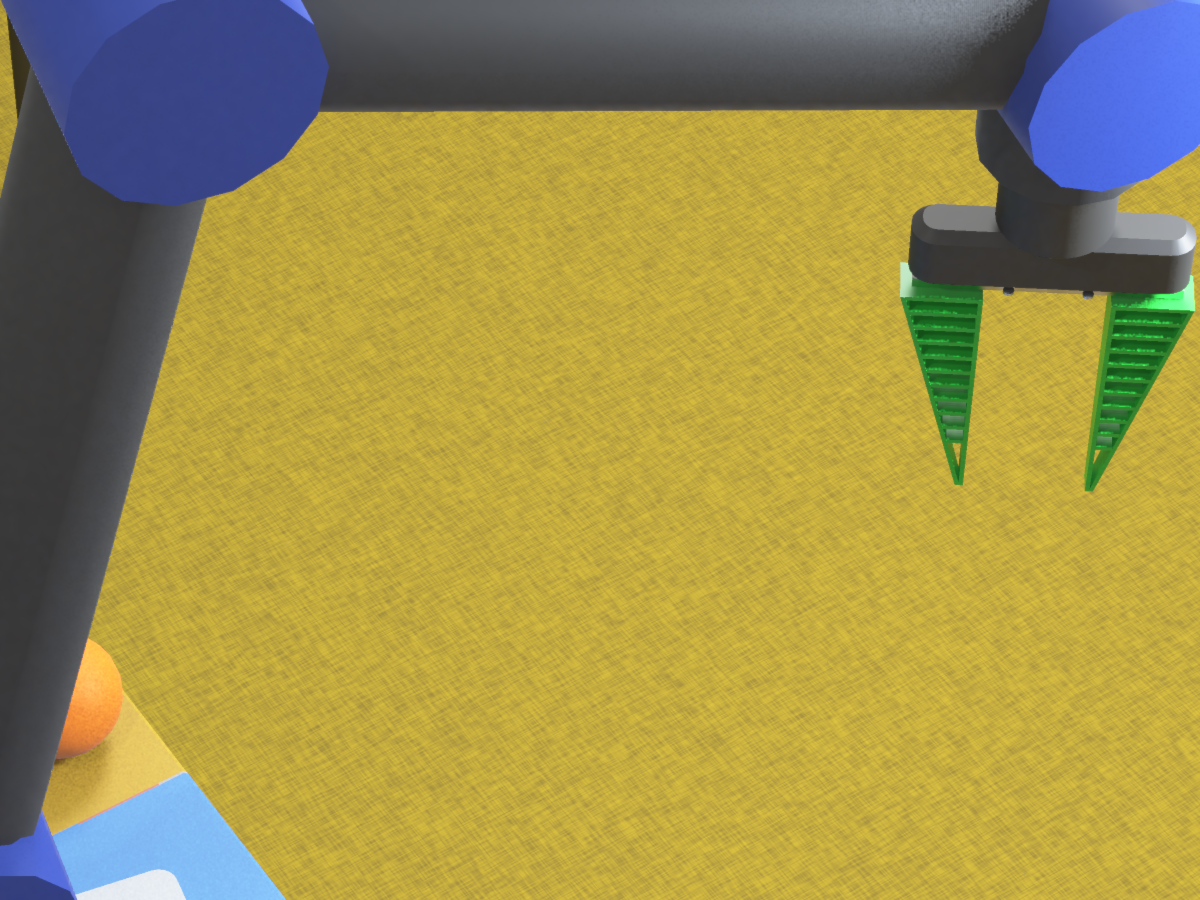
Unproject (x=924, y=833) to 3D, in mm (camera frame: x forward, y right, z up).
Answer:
(3075, 241, -284)

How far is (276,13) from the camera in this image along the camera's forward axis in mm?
1432

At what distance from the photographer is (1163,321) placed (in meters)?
1.786

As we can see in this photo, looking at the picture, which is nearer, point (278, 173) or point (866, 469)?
point (866, 469)

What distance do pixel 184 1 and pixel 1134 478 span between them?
2005mm

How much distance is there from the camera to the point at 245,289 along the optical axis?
11.309 ft

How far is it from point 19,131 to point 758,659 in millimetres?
1735

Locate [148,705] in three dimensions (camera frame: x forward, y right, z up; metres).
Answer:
(3.139, -0.342, -0.193)

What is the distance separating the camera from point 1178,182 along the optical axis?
3.567 m

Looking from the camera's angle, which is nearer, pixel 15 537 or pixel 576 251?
pixel 15 537

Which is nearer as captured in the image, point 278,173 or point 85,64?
point 85,64

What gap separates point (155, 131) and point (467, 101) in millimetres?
132

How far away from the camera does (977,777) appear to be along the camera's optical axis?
311.2cm

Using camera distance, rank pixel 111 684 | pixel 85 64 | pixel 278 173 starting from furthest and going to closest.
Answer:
pixel 278 173
pixel 111 684
pixel 85 64

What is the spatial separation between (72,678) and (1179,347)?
6.211 ft

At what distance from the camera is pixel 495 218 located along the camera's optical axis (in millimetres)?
3513

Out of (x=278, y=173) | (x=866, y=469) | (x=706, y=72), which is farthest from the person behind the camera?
(x=278, y=173)

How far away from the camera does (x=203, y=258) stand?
11.387ft

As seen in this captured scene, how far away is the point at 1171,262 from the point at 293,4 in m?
0.477

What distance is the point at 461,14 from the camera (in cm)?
149.9

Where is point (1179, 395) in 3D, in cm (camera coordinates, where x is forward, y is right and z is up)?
(339.2, 47.4, 4.5)

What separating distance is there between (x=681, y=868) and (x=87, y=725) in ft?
3.584

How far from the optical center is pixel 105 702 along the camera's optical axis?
2.017m
